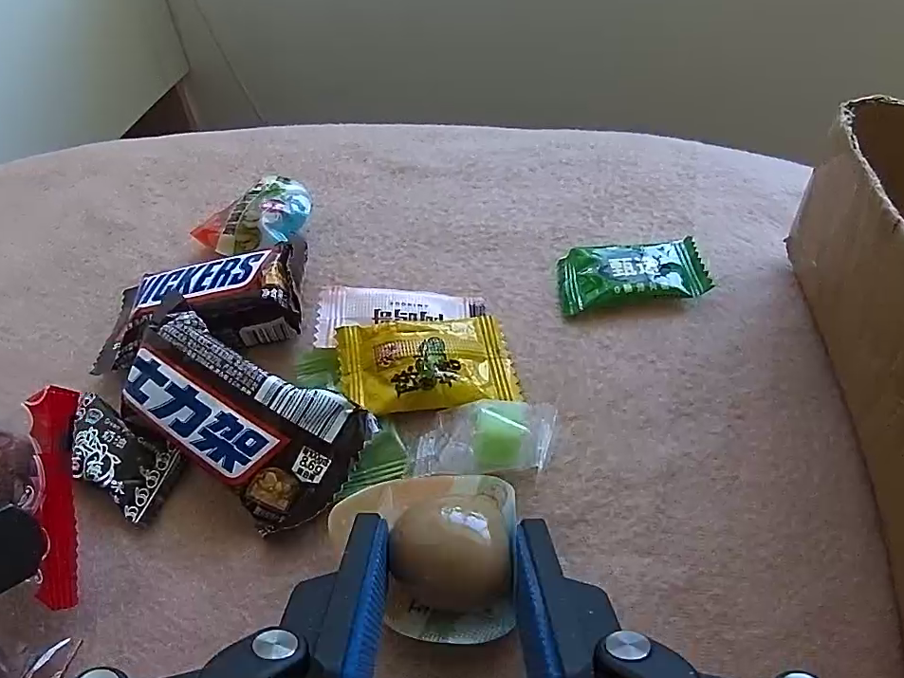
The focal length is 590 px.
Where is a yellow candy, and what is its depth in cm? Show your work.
Location: (394, 367)
Opposite edges: (340, 372), (508, 357)
Size in pixels = √((508 - 340)² + (372 - 357)²) = 169 px
Real size ≈ 4.6 cm
Distance from the camera = focal length × real size / size in pixels = 590 × 4.6 / 169 = 16.1 cm
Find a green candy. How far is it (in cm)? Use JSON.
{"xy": [594, 277], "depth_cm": 16.9}
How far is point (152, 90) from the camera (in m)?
0.593
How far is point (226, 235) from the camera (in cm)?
18.6
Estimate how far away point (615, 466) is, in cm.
13.9
